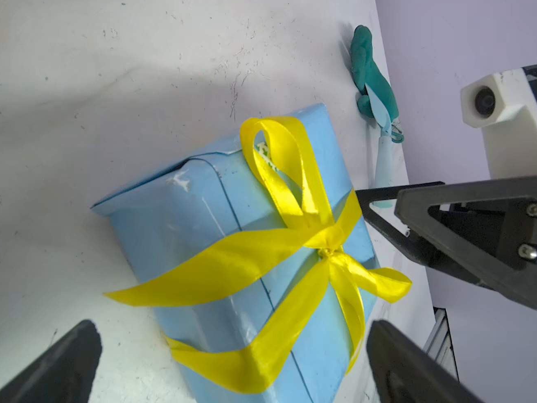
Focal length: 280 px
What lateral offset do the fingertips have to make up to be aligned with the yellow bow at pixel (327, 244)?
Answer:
4.8 cm to the right, more or less.
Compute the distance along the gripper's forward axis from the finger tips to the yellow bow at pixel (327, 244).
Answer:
Looks like 5.5 cm.
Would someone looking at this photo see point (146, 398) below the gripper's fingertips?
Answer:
Yes.
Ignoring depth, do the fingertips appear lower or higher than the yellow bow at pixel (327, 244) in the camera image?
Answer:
The fingertips are lower in the camera image.
